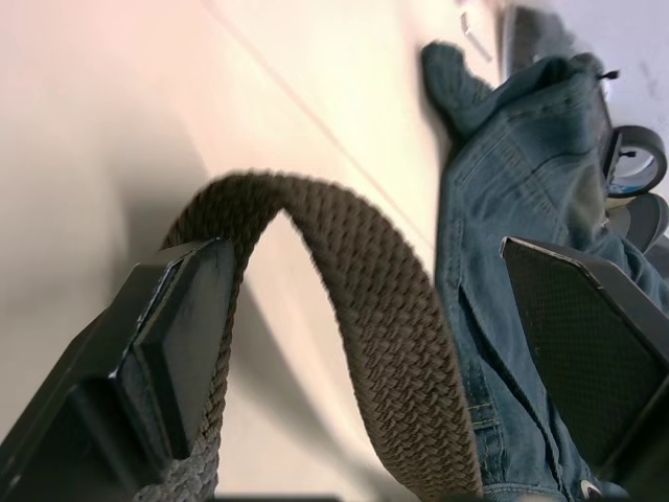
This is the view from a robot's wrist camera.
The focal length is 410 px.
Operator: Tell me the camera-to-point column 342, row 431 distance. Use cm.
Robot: 14.7
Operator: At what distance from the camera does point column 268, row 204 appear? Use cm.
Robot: 9.4
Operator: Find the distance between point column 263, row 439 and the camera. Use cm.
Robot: 12.8
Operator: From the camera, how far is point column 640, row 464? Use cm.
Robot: 6.1
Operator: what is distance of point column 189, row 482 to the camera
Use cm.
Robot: 9.2
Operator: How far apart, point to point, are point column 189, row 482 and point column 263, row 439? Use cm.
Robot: 3.8
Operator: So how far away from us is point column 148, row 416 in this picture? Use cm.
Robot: 6.1
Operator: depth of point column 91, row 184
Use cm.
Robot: 10.8
